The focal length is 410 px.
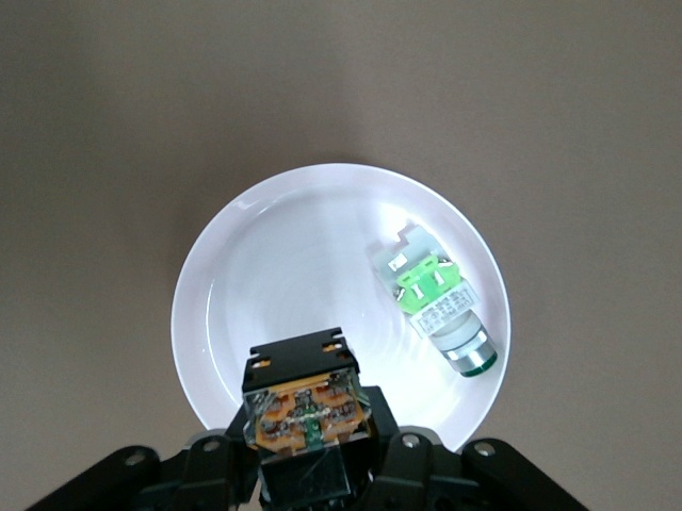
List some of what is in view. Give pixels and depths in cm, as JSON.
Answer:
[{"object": "orange switch", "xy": [308, 414], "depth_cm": 11.7}, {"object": "pale green-centred switch", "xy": [433, 296], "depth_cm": 20.8}]

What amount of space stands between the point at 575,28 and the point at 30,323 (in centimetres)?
35.4

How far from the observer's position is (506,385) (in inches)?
9.61

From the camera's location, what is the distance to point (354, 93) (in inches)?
8.92

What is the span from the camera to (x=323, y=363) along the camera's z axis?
0.127 metres

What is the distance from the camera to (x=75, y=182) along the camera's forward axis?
0.234 metres

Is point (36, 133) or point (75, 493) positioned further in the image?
point (36, 133)

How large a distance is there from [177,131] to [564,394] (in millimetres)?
272

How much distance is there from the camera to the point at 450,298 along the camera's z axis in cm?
20.8

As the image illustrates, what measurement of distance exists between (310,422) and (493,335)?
141 millimetres

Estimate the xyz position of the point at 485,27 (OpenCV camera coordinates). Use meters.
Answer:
(0.077, -0.125, 0.222)

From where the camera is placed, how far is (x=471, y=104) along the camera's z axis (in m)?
0.226

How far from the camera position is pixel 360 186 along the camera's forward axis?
0.730ft

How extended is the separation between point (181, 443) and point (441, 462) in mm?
196

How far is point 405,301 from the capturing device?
0.210 m

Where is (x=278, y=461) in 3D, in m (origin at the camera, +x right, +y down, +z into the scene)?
(-0.018, 0.057, 0.114)

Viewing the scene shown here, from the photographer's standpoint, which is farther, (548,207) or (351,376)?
(548,207)

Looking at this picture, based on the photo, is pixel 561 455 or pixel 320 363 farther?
pixel 561 455
